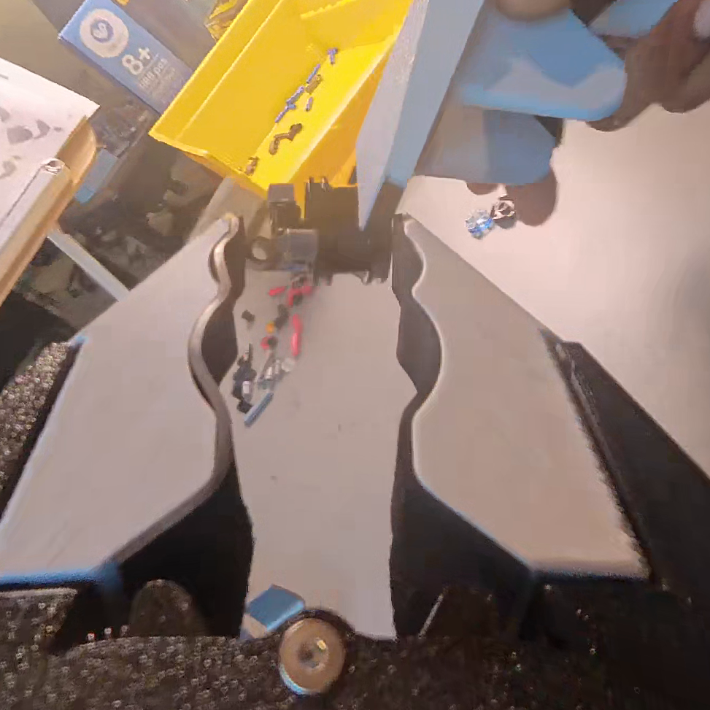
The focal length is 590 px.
Question: Depth reading at the surface at (595, 374) in centimeters?
Answer: 9.1 cm

Question: Say the depth of the surface at (618, 463). Give it in centimeters.
Answer: 7.9 cm

Question: The surface at (480, 346) — depth in centimeters?
Answer: 9.5 cm

Question: Depth of the surface at (130, 41) from the viewer in centimeters?
Answer: 56.8 cm

Question: Tell me how far into the scene the surface at (579, 114) sits, measured from the camera. Give it in centimeters.
Answer: 14.3 cm

Question: Out of the surface at (8, 349) and the surface at (84, 254), which is closer in?
Answer: the surface at (84, 254)

Question: Estimate the distance that separates the surface at (84, 254) and the surface at (579, 114). Give it in centimeters.
Answer: 43.1 cm

